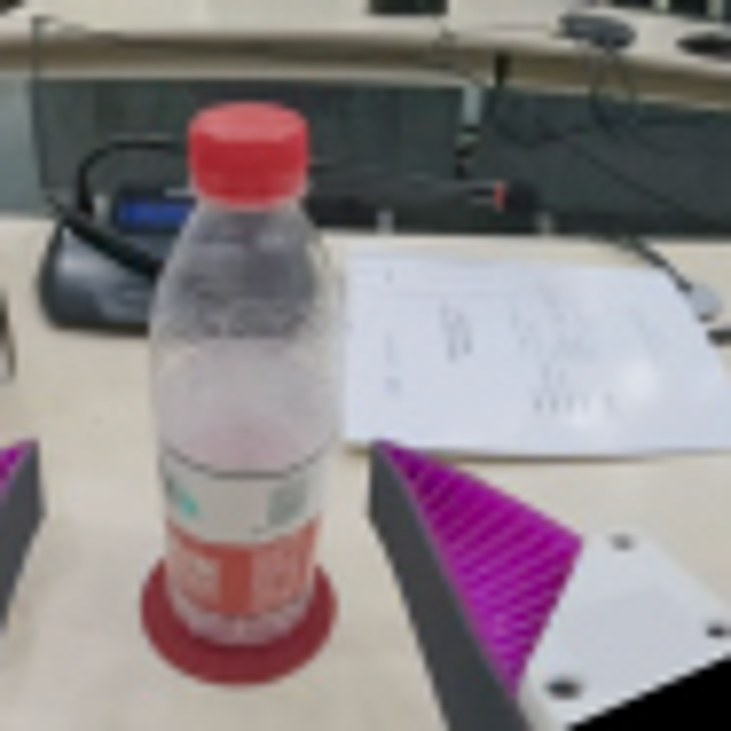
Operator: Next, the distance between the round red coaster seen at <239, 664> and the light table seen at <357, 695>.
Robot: Approximately 53 millimeters.
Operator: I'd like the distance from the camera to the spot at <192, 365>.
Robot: Approximately 186 millimeters.
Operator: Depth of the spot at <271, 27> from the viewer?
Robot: Approximately 1392 millimeters.
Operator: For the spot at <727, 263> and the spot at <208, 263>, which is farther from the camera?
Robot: The spot at <727, 263>.
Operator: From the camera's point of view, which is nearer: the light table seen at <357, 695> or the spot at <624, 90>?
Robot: The light table seen at <357, 695>.
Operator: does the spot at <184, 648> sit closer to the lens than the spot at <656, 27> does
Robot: Yep.
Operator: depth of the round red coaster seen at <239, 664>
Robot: Approximately 282 millimeters.
